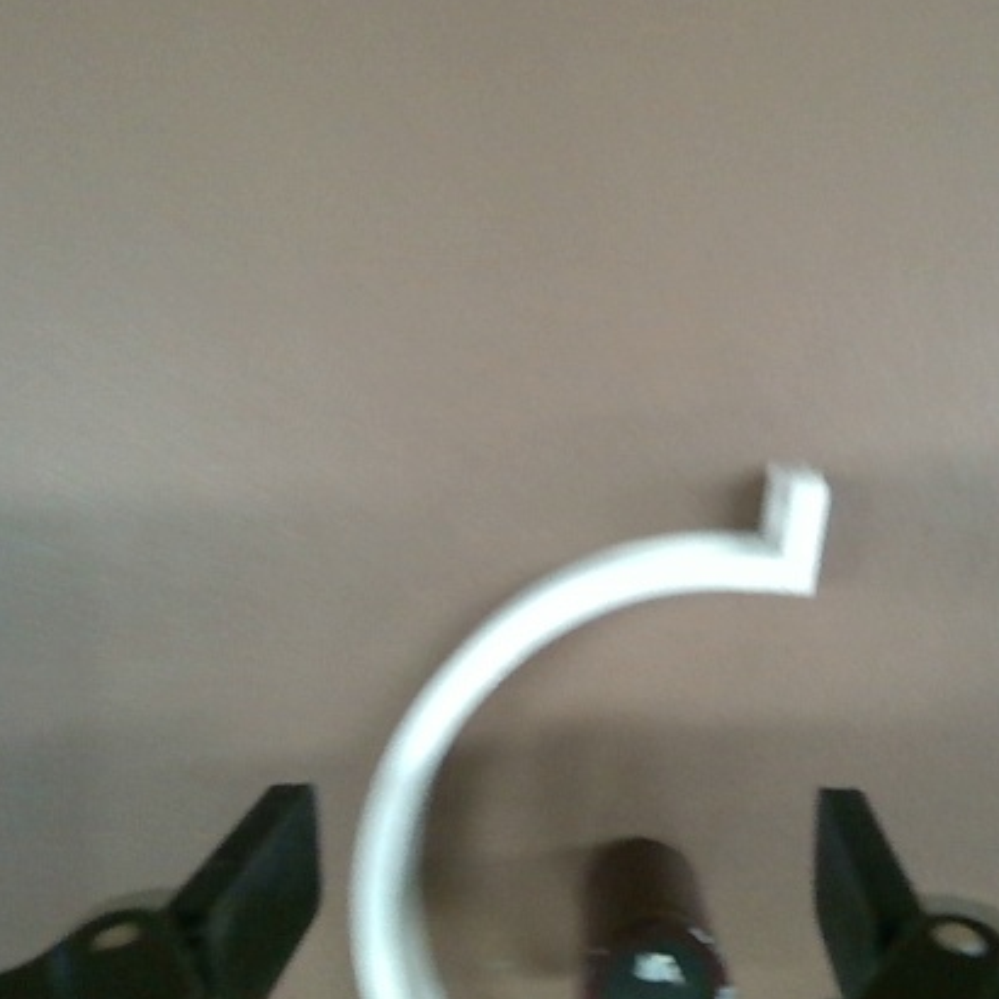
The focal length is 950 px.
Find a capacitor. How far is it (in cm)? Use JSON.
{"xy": [655, 980], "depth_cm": 17.6}
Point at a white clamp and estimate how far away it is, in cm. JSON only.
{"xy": [548, 633], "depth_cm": 20.7}
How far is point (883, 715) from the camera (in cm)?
23.0
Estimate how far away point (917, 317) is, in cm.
23.0
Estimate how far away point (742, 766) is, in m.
0.228
